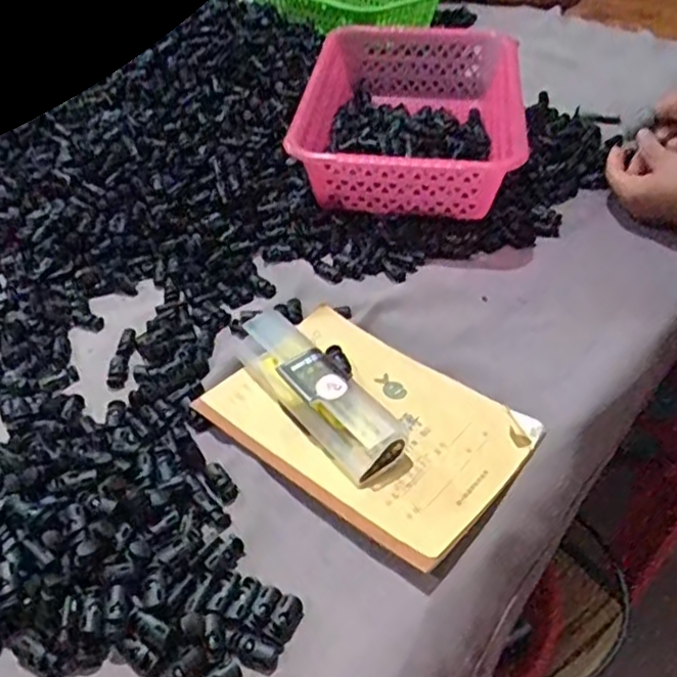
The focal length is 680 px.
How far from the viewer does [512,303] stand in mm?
573

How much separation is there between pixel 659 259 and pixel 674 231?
0.095ft

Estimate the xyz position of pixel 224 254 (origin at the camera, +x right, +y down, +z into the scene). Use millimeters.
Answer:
(-105, -77, 620)

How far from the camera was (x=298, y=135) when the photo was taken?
0.619 m

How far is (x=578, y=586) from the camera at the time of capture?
2.082ft

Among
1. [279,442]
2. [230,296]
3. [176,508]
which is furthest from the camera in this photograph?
[230,296]

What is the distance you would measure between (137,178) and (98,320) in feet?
0.530

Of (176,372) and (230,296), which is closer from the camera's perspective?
(176,372)

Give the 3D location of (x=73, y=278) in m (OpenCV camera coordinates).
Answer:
(-0.238, -0.054, 0.606)

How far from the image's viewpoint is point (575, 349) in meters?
0.545

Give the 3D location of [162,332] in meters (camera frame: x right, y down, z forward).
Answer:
(-0.142, -0.005, 0.544)

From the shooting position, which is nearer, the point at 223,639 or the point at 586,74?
the point at 223,639

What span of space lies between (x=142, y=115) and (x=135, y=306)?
0.218 metres

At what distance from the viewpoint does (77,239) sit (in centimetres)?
62.5

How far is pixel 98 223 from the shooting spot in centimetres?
63.4

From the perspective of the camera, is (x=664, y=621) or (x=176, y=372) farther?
(x=664, y=621)

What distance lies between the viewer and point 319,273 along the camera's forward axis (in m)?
0.599

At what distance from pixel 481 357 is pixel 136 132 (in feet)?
1.344

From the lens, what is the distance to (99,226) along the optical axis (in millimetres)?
632

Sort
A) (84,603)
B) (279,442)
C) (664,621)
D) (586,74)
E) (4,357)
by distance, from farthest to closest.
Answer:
(586,74), (664,621), (4,357), (279,442), (84,603)

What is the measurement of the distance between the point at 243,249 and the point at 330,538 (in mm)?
299

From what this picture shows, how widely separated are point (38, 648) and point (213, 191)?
16.52 inches

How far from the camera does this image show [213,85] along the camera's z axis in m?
0.699
